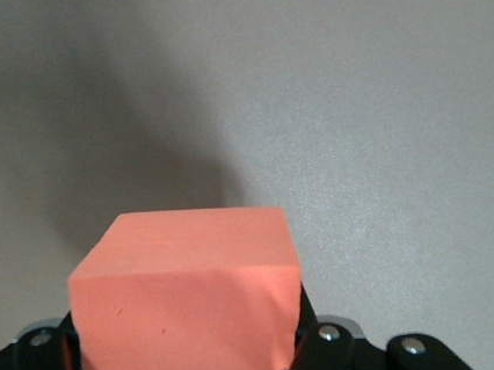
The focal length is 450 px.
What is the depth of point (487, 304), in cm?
22.7
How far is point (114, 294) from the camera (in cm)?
11.2
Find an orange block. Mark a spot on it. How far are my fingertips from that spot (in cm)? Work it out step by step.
Where the fingertips would meet: pixel (198, 288), depth: about 16.4 cm
Orange block: pixel (184, 296), depth: about 11.2 cm
Forward = object depth - fingertip depth = 11.2 - 16.4 = -5.2 cm
Right of the fingertips: about 0.0 cm
Down from the fingertips: about -1.7 cm
Total distance = sqrt(forward^2 + right^2 + down^2) = sqrt((-5.2)^2 + 0.0^2 + (-1.7)^2) = 5.5 cm
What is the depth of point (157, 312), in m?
0.11
